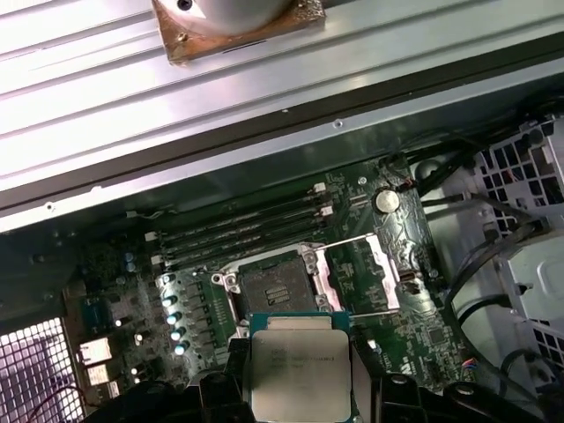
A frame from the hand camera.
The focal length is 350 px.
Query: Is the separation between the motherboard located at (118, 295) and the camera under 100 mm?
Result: No
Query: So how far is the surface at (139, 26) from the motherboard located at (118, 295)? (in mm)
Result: 260 mm
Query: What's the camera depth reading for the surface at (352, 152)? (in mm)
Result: 267 mm
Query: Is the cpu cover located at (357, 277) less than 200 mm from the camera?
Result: No
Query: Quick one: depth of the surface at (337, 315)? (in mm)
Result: 160 mm
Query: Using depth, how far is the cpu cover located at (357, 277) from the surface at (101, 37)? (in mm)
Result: 337 mm
